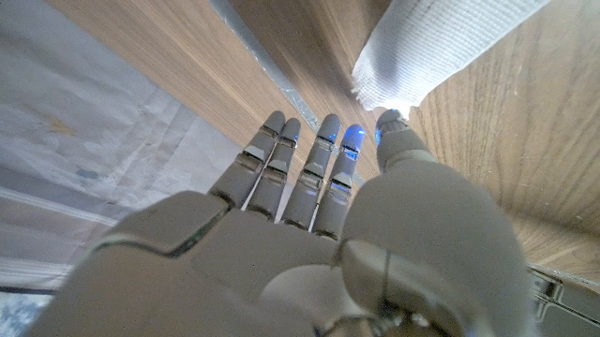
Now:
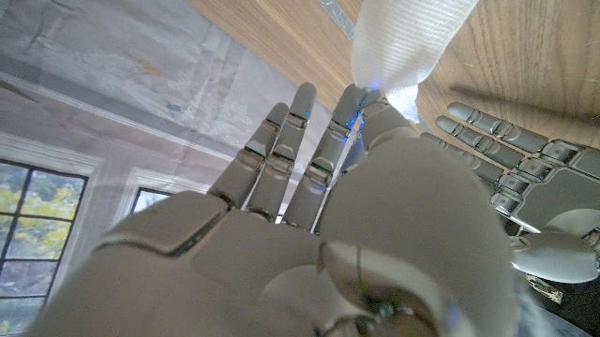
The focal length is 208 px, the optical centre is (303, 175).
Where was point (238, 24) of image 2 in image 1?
[190, 93]
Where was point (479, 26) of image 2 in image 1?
[431, 131]
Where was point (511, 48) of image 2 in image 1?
[458, 152]
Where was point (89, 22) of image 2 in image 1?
out of view
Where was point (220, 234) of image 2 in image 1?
on the gripper
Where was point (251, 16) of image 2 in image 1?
[205, 88]
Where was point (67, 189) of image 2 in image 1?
out of view
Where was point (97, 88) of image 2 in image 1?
out of view
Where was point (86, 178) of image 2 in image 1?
out of view
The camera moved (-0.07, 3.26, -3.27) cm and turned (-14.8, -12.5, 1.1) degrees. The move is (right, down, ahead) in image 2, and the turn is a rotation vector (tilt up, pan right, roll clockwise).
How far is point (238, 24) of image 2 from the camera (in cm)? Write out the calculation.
Match in image 1: (190, 93)
Lens distortion: small, but non-square pixels can throw off triangulation
Depth by eye ≈ 33.5 cm
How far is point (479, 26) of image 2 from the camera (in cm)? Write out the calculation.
Match in image 1: (431, 131)
Lens distortion: small, but non-square pixels can throw off triangulation
Depth by eye ≈ 16.3 cm
